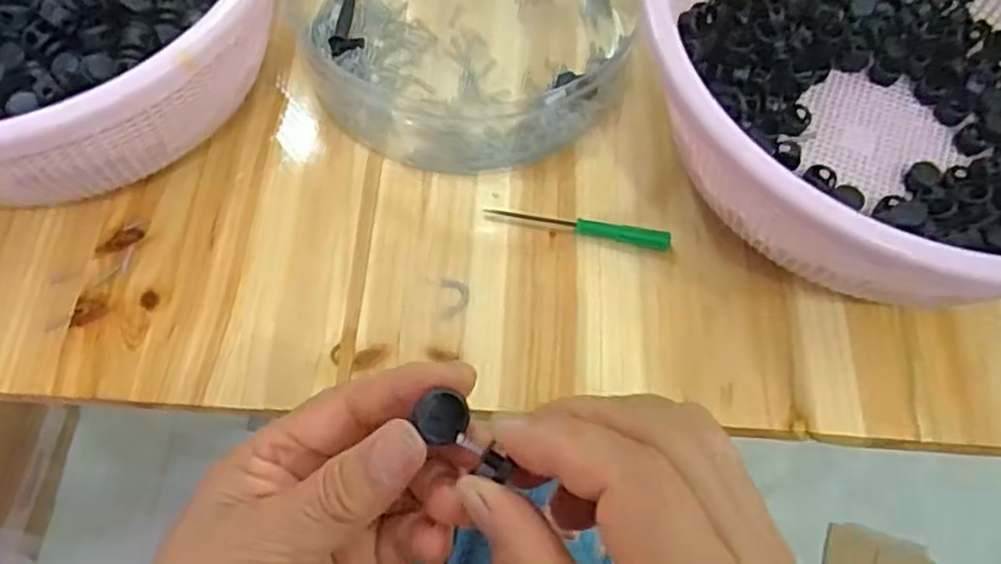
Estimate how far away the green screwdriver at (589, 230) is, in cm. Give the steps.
Edge pixels: (485, 213), (671, 242)
Physical size across the view ≈ 10.0 cm
Size in the image = √((671 - 485)² + (242 - 213)²) = 188 px
Focal length ≈ 750 px
Distance = focal length · physical size / size in the image = 750 · 10.0 / 188 = 39.9 cm
